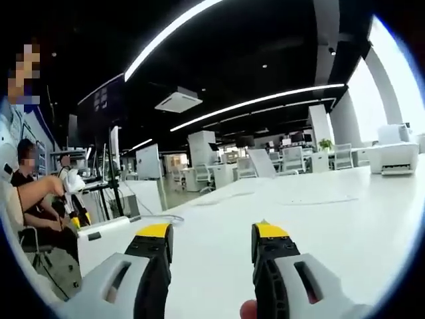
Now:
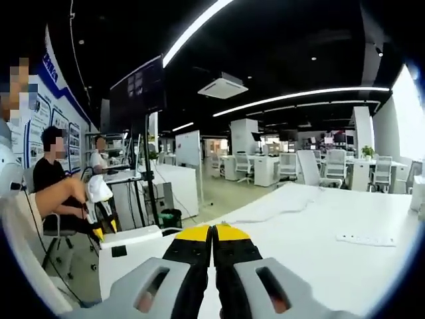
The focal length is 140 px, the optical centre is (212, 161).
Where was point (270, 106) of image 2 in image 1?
[225, 116]
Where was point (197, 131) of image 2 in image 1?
[156, 145]
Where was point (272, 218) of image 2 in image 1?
[224, 200]
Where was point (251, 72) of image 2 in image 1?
[205, 84]
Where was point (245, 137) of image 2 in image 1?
[203, 150]
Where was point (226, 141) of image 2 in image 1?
[185, 155]
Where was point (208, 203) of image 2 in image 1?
hidden
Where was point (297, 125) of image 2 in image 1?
[254, 131]
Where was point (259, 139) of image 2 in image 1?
[216, 149]
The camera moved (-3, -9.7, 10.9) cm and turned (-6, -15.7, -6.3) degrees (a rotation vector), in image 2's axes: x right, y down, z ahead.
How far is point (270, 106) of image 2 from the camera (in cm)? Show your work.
Match in image 1: (225, 116)
Lens distortion: too large to triangulate
Estimated depth ≈ 450.4 cm
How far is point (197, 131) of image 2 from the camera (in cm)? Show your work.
Match in image 1: (156, 145)
Lens distortion: small
With the camera's turn undone = (156, 145) rotated by (6, 15.7, 6.3) degrees = (199, 128)
Disparity in y = 128 − 131 = -3 px, too small to triangulate
Estimated depth ≈ 228.1 cm
